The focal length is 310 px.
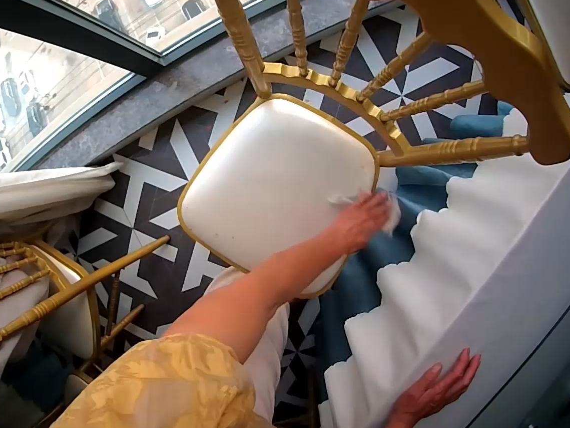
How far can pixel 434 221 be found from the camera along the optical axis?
609 mm

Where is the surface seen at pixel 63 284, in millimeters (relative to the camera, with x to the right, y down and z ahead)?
(-562, 206, 633)

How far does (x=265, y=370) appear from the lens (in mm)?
762

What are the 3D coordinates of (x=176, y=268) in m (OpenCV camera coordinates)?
(-0.439, 0.234, 1.196)

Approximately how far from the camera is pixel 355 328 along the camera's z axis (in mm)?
651

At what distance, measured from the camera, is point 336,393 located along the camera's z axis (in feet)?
2.07

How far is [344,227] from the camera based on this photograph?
1.868 feet

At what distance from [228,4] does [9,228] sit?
3.125 ft

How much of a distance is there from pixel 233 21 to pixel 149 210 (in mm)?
968

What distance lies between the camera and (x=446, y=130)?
3.265ft

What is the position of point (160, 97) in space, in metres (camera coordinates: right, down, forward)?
(-0.407, -0.383, 0.899)

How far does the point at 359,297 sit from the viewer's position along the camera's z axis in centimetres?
78.3

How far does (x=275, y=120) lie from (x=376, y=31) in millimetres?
648

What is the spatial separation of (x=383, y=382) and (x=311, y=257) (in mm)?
280

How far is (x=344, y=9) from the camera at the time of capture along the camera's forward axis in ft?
2.61

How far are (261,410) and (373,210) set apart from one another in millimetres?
521

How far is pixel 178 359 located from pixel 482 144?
0.39 metres

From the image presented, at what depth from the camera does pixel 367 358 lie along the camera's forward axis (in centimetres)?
55.2
